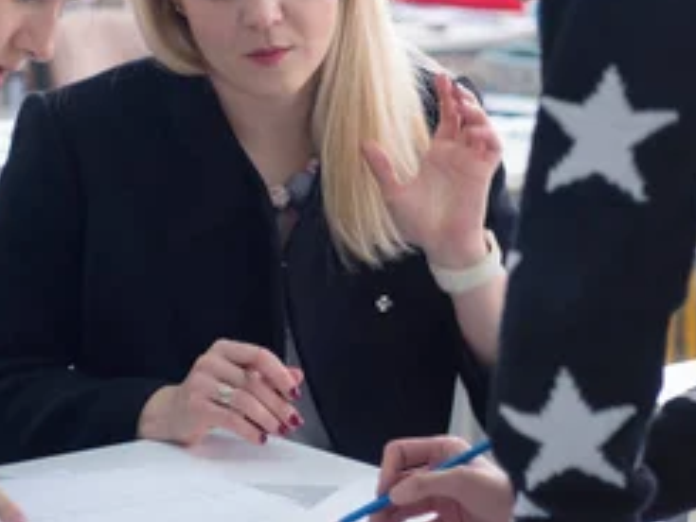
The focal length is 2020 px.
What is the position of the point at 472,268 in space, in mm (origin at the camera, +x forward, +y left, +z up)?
(1675, -103, -6)

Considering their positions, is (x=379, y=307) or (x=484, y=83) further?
(x=484, y=83)

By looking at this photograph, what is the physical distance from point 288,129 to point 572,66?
976 mm

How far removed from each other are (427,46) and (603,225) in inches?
122

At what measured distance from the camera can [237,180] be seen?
6.14 ft

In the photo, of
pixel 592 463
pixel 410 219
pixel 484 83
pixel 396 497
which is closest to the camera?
pixel 592 463

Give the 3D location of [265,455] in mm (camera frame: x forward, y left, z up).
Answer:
(1579, 64, -151)

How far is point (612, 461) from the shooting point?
39.5 inches

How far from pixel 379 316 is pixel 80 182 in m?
0.31

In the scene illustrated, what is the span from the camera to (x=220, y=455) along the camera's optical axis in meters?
1.58

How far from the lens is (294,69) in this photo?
1805 mm

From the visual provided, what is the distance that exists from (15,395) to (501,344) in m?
0.88

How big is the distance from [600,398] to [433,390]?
879mm

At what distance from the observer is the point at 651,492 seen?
1.05 meters

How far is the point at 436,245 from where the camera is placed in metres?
1.64

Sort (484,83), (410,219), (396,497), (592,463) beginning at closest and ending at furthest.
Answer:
(592,463) < (396,497) < (410,219) < (484,83)

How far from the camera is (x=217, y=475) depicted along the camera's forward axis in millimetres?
1515

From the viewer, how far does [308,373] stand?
73.2 inches

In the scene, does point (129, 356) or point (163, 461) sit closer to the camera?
point (163, 461)

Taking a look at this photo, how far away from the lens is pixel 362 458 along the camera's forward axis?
186cm

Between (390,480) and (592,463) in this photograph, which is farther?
(390,480)

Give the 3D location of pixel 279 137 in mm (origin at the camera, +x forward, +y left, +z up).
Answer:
(1916, 65, 117)

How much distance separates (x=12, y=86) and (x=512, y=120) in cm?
114
